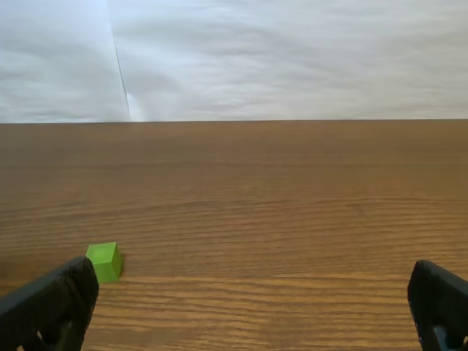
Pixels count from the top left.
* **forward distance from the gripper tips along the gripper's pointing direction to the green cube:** 0.12 metres.
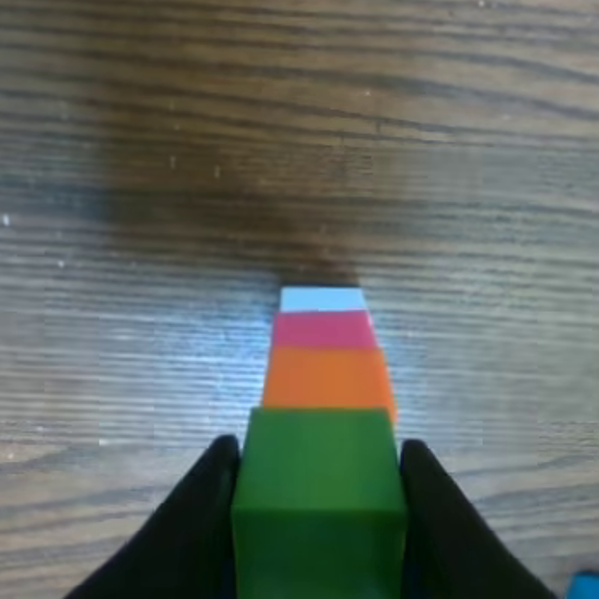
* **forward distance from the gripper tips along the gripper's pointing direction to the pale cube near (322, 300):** 0.07 metres.
